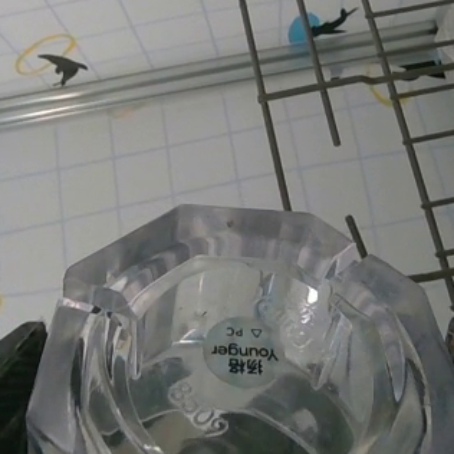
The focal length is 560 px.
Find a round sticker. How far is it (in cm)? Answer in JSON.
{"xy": [240, 354], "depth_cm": 8.4}
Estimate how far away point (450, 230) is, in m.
0.699
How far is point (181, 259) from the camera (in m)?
0.090
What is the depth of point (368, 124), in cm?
75.4
